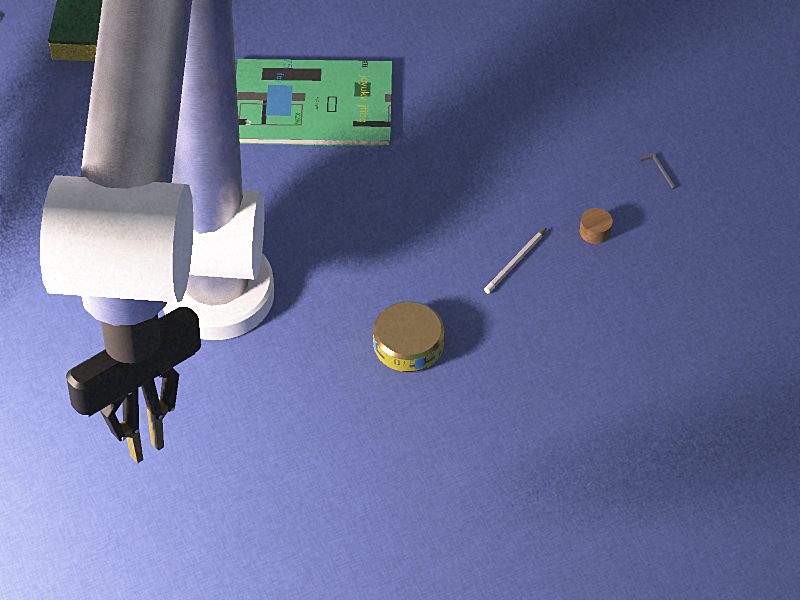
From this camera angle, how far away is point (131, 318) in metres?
1.645

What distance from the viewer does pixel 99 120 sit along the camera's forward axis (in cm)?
162.0

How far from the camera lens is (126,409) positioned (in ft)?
5.873

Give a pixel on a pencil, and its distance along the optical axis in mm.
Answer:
(514,261), 2293 mm

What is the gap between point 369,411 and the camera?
2.171 meters

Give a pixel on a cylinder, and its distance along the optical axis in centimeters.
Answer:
(596, 225), 230.8 centimeters

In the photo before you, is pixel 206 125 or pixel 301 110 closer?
pixel 206 125

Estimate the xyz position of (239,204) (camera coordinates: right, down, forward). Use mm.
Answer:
(-184, -109, 2119)

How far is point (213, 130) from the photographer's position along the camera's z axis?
79.25 inches

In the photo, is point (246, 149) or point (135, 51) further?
point (246, 149)

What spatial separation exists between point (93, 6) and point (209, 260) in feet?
1.819

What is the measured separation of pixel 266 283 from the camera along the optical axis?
2.237m

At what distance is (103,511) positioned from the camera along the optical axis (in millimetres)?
2091

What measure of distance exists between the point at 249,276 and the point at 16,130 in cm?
47.3

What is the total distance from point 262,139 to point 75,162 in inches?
9.59

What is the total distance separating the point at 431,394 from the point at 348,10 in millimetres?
644

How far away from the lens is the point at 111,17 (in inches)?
64.80

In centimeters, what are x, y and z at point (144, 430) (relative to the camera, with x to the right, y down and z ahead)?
(-29.8, 15.2, 215.4)

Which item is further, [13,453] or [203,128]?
[13,453]
